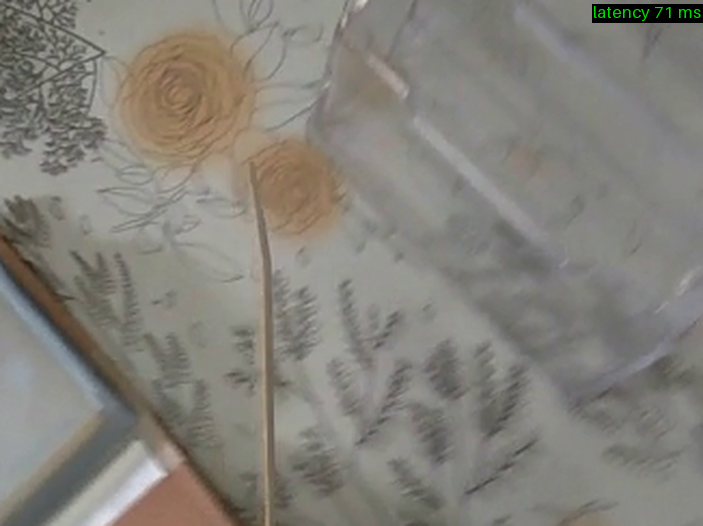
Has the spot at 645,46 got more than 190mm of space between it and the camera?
yes
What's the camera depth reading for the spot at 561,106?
235mm
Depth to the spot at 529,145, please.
234mm
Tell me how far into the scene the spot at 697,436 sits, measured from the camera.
220mm
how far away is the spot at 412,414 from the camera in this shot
227mm
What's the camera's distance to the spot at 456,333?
230mm
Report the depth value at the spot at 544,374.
226mm
